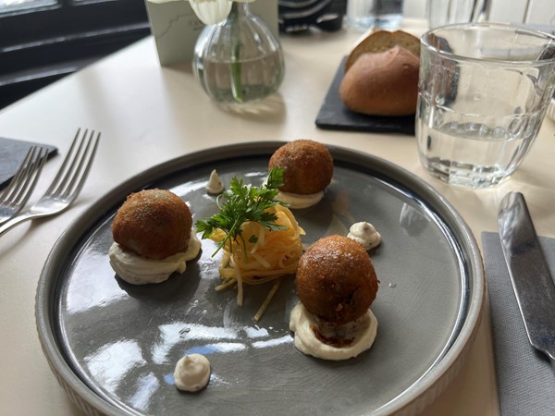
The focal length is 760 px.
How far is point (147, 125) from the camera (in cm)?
63.0
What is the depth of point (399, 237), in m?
0.440
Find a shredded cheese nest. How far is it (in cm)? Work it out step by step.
Location: (261, 255)
Edges: (218, 290), (297, 223)
Span in the image = √((297 - 218)² + (290 - 223)²) = 104 px
Physical span ≈ 5.7 cm
Distance from the camera = focal length · physical span / span in the image = 760 · 5.7 / 104 = 41.7 cm
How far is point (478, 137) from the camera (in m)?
0.501
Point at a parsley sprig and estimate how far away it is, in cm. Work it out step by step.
Location: (244, 210)
Edges: (203, 238), (282, 180)
Span in the image = √((282 - 203)² + (238 - 180)²) = 98 px
Physical span ≈ 5.4 cm
Distance from the camera = focal length · physical span / span in the image = 760 · 5.4 / 98 = 41.9 cm
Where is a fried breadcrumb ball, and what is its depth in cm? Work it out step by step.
Location: (336, 280)
Edges: (329, 236), (342, 324)
Span in the image = √((342 - 329)² + (324 - 236)²) = 89 px
Physical span ≈ 4.5 cm
Distance from the camera = focal length · physical span / span in the image = 760 · 4.5 / 89 = 38.4 cm
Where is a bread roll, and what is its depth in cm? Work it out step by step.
Location: (382, 83)
Edges: (339, 96), (417, 72)
Span in the image = √((417 - 339)² + (96 - 72)²) = 82 px
Physical span ≈ 6.3 cm
Distance from the camera = focal length · physical span / span in the image = 760 · 6.3 / 82 = 58.4 cm
